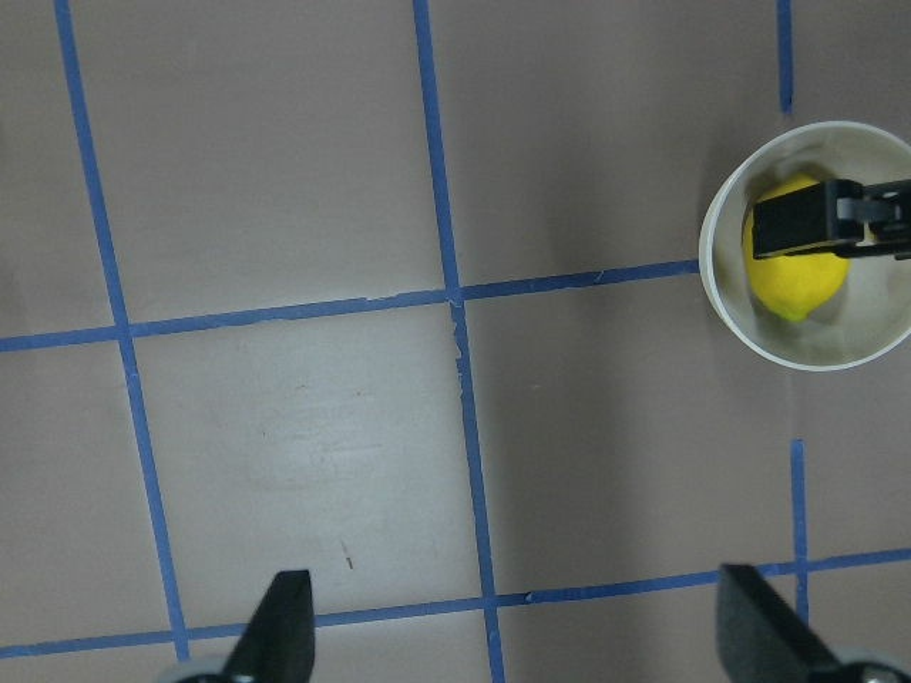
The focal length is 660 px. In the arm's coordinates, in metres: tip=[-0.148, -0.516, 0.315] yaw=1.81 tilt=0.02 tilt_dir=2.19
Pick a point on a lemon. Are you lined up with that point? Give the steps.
Lemon: pixel (792, 285)
Where the gripper would land: (473, 375)
Error right in the image ≈ 0.202 m
Error up in the image ≈ 0.062 m
Image right, in the arm's axes = (cos(yaw), sin(yaw)) = (cos(1.81), sin(1.81)) = (-0.237, 0.972)
Image up, in the arm's axes = (-sin(yaw), cos(yaw)) = (-0.972, -0.237)
Move = error right * image right + error up * image up = 0.202 * (-0.237, 0.972) + 0.062 * (-0.972, -0.237) = (-0.108, 0.182) m
New position = tip + move = (-0.148, -0.516) + (-0.108, 0.182) = (-0.256, -0.334) m
Distance to move = sqrt((-0.108)^2 + 0.182^2) = 0.212 m
Lined up (within 0.02 m)? 0.212 >= 0.02, so no
